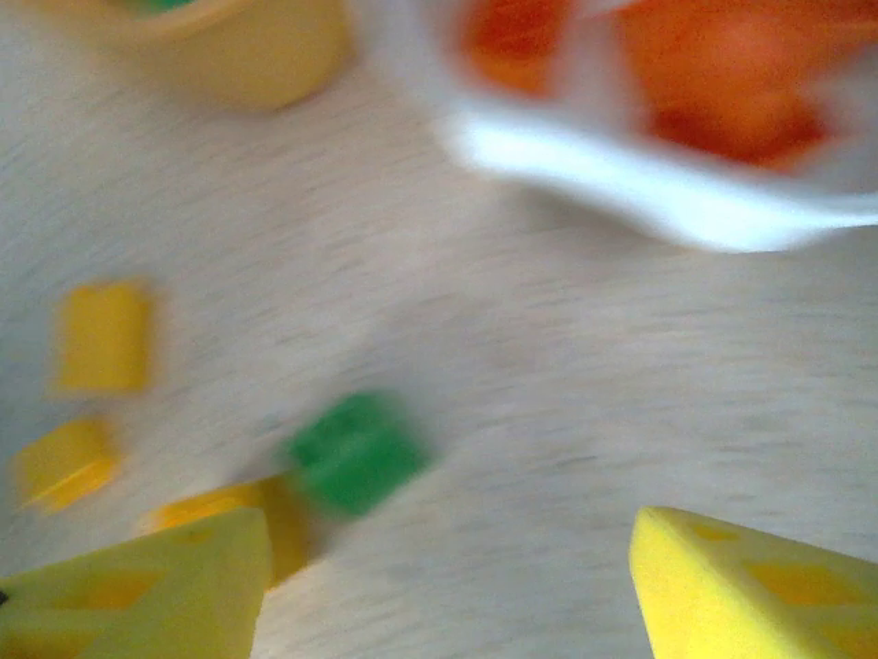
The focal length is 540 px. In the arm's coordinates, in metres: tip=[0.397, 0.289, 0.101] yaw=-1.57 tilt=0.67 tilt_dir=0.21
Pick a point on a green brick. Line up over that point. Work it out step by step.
Green brick: at (354, 451)
Spot straight below the gripper: (493, 490)
Offset right in the image ≈ -0.038 m
Offset up in the image ≈ 0.013 m
Image right, in the arm's axes = (cos(yaw), sin(yaw)) = (cos(-1.57), sin(-1.57)) = (0.001, -1.000)
Image up, in the arm's axes = (-sin(yaw), cos(yaw)) = (1.000, 0.001)
Move = offset right * image right + offset up * image up = -0.038 * (0.001, -1.000) + 0.013 * (1.000, 0.001) = (0.013, 0.038) m
Target = tip + move = (0.397, 0.289) + (0.013, 0.038) = (0.410, 0.327) m
Length of the move = sqrt(0.013^2 + 0.038^2) = 0.040 m
Already lined up (within 0.02 m)? 0.040 >= 0.02, so no
